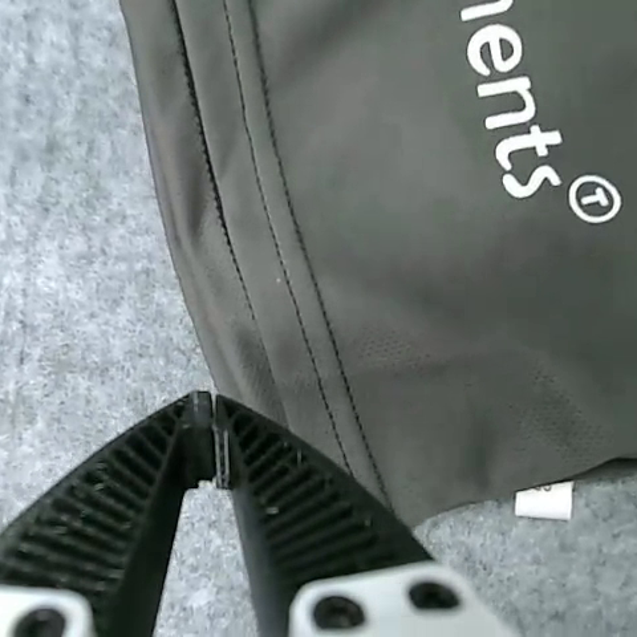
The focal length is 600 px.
What's the real length of the small white tag, longest dimension?
around 1.4cm
